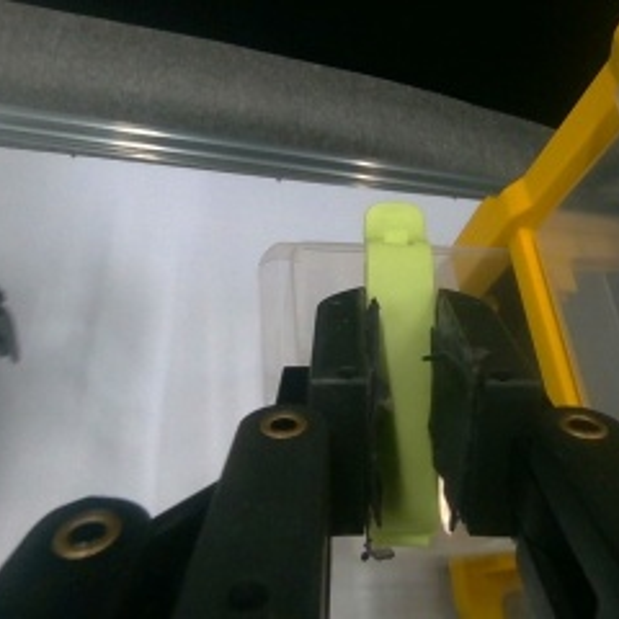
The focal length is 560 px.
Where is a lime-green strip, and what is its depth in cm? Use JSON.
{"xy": [401, 284], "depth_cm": 9.4}
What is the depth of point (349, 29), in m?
1.080
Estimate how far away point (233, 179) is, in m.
0.357
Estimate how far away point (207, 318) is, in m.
0.308
